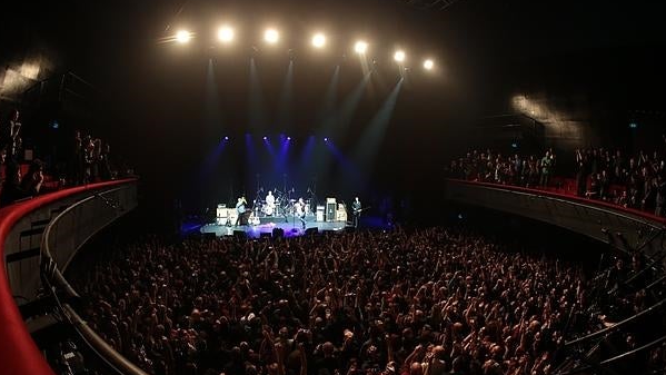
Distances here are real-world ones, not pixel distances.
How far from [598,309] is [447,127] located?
15.5m

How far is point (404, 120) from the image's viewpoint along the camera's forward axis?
21412 millimetres

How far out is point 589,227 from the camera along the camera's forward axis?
31.6 feet

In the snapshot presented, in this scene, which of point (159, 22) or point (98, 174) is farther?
point (159, 22)

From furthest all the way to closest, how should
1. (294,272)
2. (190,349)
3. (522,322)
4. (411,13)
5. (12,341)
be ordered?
(411,13) → (294,272) → (522,322) → (190,349) → (12,341)

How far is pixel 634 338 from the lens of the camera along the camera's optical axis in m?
4.99

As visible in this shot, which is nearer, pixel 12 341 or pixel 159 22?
pixel 12 341

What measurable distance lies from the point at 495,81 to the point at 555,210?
413 inches

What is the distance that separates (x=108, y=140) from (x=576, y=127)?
1728cm

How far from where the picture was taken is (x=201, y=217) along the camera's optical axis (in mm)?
19397

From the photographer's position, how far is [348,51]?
1831cm

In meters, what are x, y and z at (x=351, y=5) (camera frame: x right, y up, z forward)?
(0.73, 7.04, 17.12)

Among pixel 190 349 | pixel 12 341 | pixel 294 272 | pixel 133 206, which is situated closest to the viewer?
pixel 12 341

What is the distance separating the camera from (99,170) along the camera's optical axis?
420 inches

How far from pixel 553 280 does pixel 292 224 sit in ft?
37.8

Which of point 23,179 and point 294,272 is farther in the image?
point 294,272

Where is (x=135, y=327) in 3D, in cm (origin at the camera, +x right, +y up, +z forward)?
(-239, -169, 532)

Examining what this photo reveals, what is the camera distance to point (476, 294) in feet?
26.1

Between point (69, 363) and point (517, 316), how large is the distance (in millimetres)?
6176

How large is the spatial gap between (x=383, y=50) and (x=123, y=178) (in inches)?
451

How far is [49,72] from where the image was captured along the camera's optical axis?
1115cm

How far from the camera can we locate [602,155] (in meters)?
11.8

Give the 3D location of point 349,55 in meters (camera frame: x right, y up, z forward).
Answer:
(0.70, 5.53, 18.50)
